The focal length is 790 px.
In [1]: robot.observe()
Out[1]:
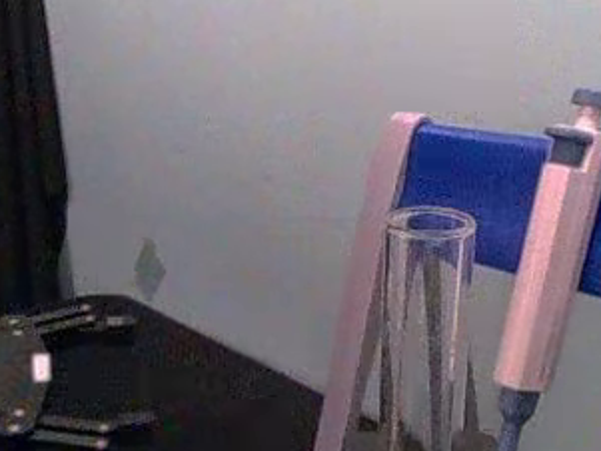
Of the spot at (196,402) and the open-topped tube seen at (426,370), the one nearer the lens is the open-topped tube seen at (426,370).
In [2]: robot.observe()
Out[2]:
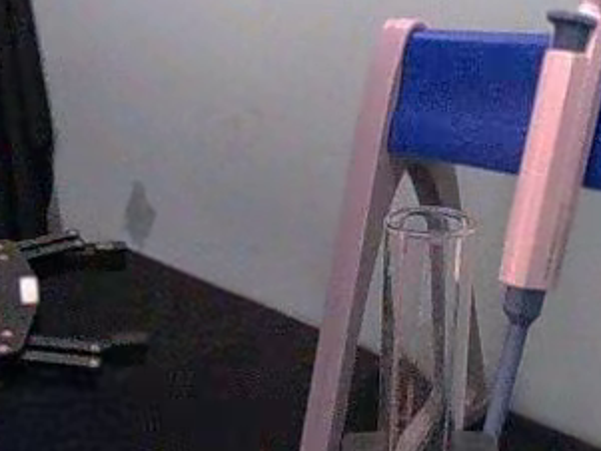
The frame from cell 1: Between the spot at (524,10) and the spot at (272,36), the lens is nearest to the spot at (524,10).
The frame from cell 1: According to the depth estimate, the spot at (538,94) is 49 centimeters from the camera.
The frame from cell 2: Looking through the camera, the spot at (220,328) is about 70 centimeters away.
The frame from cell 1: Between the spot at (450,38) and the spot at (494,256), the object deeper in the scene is the spot at (450,38).
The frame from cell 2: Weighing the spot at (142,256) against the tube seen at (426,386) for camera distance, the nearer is the tube seen at (426,386).
